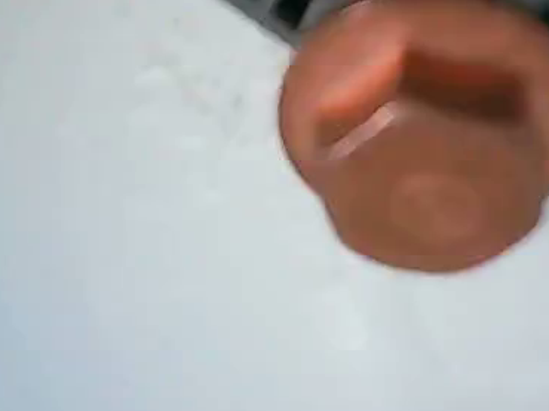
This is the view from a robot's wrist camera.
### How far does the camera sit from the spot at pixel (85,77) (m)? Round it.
0.33m

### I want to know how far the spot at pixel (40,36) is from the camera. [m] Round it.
0.33m

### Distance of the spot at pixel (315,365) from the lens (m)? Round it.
0.31m

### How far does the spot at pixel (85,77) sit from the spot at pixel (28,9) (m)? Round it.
0.04m

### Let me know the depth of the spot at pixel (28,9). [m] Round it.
0.33m

